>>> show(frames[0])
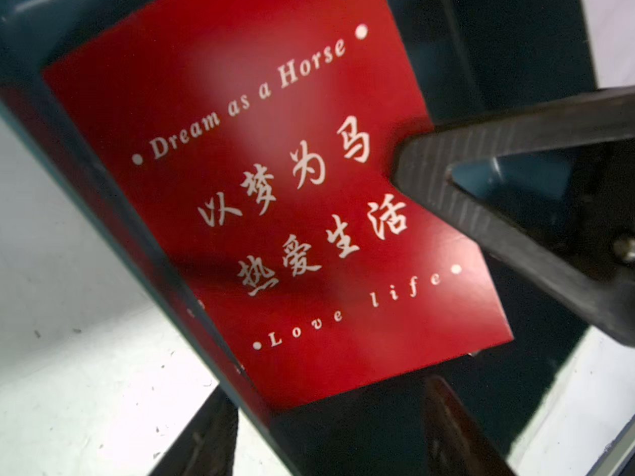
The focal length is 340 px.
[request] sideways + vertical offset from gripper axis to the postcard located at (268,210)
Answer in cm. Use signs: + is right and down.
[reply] [-1.7, -3.6]
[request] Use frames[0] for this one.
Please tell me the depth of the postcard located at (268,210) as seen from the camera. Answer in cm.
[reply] 10.9
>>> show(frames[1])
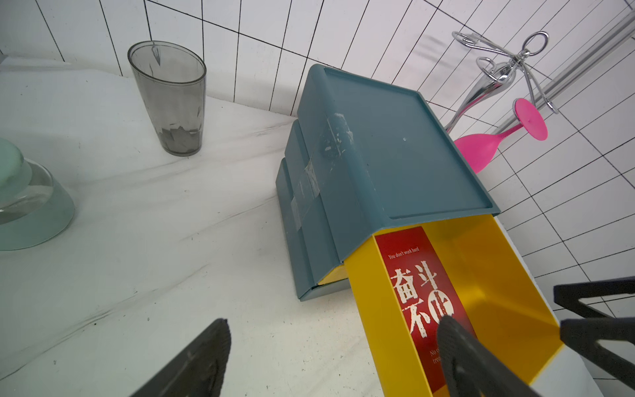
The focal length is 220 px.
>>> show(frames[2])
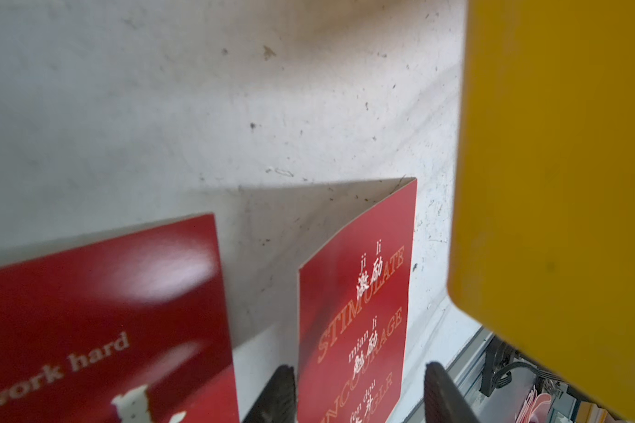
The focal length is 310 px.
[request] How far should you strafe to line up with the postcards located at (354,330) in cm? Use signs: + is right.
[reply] +0.1
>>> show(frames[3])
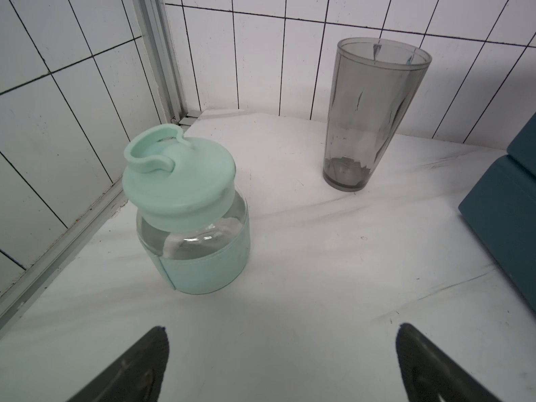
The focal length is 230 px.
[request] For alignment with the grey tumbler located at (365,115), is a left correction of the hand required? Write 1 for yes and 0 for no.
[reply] 0
